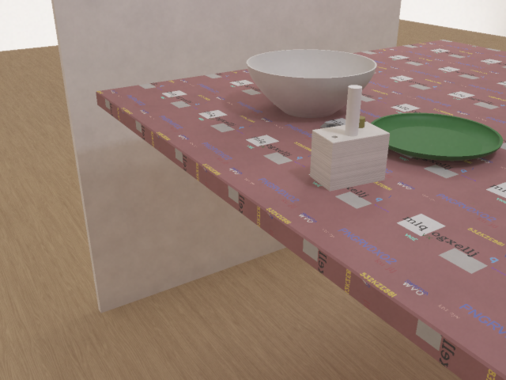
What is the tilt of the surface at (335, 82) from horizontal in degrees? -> 74
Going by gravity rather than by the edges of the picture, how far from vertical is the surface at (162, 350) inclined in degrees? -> 90
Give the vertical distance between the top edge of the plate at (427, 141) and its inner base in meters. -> 0.015
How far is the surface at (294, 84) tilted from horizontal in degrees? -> 71
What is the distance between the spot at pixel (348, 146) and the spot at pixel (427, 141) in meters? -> 0.214
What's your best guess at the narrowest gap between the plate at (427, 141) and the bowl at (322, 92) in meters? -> 0.059
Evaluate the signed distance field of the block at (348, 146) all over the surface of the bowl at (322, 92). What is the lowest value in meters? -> 0.150
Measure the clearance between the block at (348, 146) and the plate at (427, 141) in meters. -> 0.048
